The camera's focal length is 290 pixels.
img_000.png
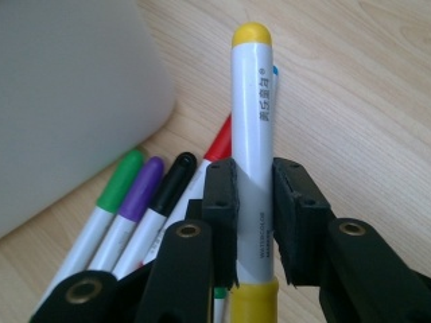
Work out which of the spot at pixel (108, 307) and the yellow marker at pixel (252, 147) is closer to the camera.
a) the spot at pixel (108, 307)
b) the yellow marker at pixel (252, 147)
a
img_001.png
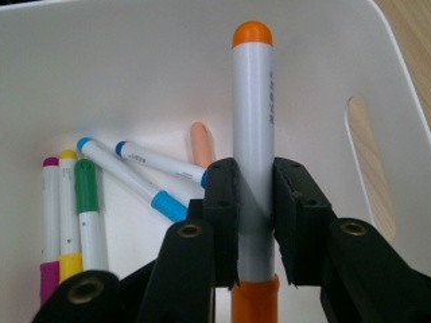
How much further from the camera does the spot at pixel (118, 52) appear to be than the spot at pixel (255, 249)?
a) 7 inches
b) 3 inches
b
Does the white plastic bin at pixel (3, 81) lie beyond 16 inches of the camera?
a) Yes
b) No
b
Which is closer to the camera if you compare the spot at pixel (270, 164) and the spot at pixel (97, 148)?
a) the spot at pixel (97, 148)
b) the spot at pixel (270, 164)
b
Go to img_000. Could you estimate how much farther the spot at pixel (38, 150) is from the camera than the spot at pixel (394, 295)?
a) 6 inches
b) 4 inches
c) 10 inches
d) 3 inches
b
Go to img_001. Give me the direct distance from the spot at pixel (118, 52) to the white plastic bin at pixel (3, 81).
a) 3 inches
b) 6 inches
a
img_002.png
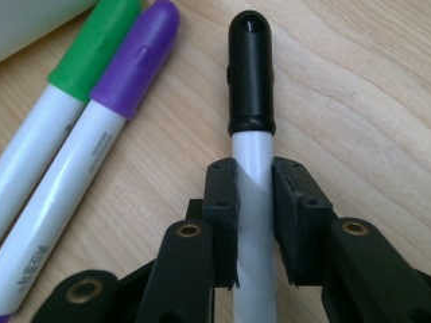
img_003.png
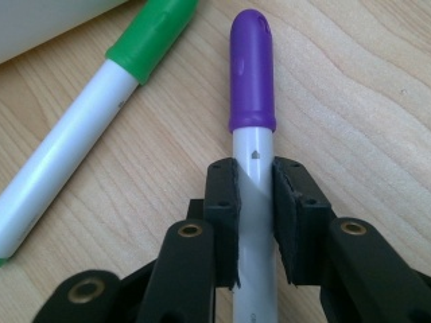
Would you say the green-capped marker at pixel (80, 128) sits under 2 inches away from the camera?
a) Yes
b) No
b
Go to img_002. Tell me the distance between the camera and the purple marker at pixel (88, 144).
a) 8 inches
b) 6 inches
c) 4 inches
c
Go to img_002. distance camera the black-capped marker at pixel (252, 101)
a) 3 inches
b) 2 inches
a
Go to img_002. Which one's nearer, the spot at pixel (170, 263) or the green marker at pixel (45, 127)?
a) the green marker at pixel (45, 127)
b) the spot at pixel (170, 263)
b
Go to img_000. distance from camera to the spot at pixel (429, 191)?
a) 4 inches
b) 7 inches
b
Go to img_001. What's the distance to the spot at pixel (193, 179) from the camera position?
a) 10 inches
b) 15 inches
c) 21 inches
a
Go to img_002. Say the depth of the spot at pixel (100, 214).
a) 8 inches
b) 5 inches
b
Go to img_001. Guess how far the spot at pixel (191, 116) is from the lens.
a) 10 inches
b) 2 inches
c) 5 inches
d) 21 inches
a
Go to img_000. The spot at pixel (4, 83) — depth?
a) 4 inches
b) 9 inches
a
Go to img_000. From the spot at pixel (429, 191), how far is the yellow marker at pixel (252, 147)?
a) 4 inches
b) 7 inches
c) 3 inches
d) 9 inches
b
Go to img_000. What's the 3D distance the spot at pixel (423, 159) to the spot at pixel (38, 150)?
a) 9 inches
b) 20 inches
a
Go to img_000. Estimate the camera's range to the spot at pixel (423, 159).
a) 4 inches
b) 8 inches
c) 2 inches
b
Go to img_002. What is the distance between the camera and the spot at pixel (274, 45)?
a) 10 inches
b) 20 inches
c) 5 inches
c
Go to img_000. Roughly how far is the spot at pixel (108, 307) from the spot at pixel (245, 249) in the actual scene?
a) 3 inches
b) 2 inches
b
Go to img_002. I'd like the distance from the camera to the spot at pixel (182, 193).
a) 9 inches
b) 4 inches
b
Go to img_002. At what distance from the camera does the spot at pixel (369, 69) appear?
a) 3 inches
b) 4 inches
b
